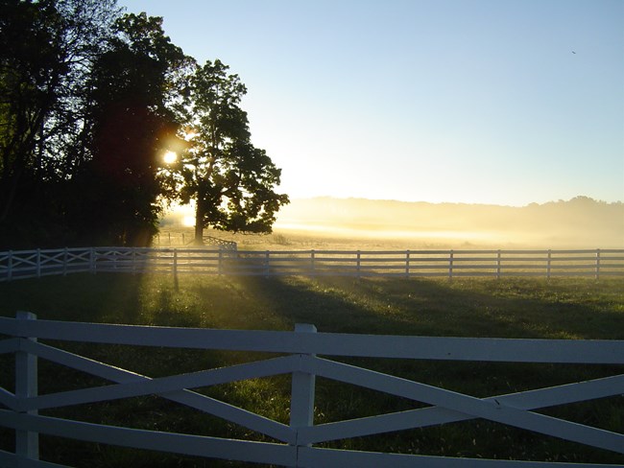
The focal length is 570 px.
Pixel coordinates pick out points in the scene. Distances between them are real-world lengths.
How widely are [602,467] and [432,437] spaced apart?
87.8 inches

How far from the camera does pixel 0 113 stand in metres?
31.8

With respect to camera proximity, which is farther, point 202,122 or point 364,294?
point 202,122

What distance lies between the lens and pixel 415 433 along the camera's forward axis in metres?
5.63

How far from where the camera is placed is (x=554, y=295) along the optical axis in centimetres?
1792

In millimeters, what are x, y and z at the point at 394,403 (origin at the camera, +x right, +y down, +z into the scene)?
(952, 1964, 6652)

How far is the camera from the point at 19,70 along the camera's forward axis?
2795 centimetres

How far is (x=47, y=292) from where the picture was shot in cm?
1770

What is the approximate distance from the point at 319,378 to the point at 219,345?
439 cm

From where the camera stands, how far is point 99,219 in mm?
32750

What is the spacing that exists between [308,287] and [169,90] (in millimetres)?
20894

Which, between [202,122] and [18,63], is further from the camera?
[202,122]

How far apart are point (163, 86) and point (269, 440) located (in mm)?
31842

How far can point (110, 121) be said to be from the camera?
30.7m

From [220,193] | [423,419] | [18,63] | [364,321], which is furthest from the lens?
[220,193]

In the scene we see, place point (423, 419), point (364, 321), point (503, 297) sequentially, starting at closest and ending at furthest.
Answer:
point (423, 419) < point (364, 321) < point (503, 297)

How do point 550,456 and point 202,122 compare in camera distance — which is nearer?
point 550,456

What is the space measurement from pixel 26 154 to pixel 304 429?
101 feet

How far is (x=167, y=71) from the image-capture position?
3572 cm

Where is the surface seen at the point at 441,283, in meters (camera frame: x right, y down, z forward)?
(4.99, 1.91, 22.19)

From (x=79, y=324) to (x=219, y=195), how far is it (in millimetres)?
37002

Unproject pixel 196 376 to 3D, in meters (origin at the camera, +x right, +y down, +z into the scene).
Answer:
(-0.75, 0.93, 3.73)

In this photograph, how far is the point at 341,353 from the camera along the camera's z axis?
3322 millimetres
